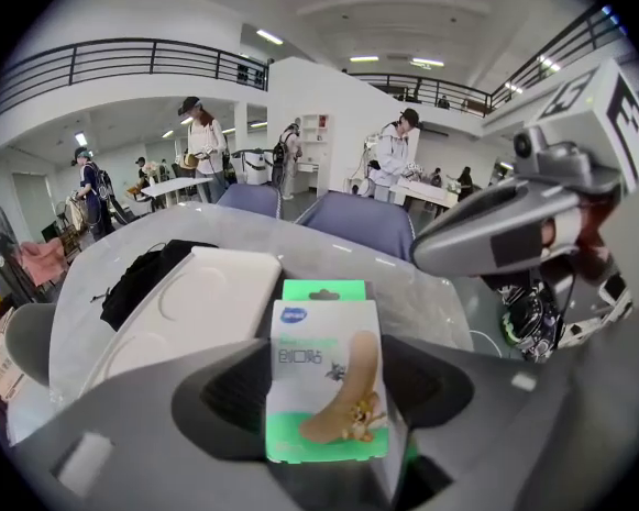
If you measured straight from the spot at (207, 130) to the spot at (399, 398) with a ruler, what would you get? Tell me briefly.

About 2.10 m, straight-line.

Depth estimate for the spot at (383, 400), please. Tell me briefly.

Close to 0.07 m.

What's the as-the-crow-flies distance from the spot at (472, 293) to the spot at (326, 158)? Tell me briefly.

approx 3.59 m

